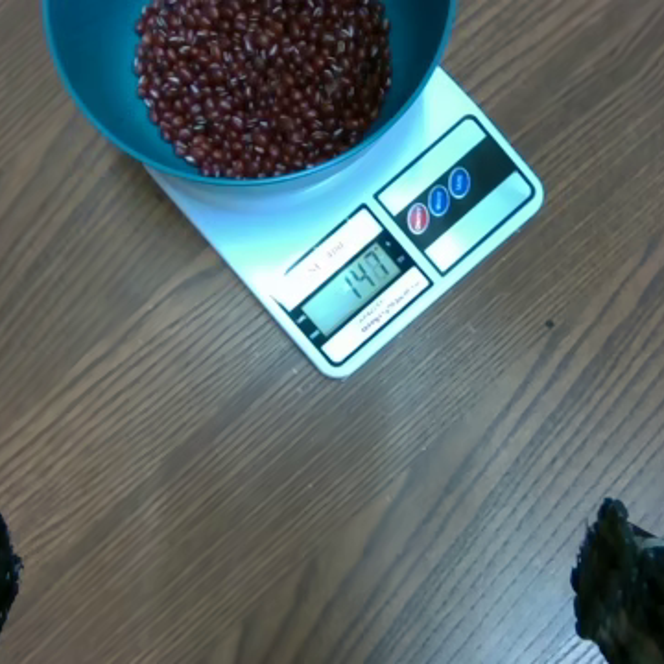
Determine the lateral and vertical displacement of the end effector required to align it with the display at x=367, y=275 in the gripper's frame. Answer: right by 32 mm, then down by 39 mm
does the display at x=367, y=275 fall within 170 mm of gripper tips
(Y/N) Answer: N
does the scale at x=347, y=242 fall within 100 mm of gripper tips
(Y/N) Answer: N
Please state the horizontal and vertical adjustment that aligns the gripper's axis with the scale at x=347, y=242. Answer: right by 22 mm, then down by 23 mm
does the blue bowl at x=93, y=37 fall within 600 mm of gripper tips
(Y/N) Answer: Y
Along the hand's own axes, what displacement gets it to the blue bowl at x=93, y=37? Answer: left by 96 mm, then up by 74 mm, then forward by 228 mm
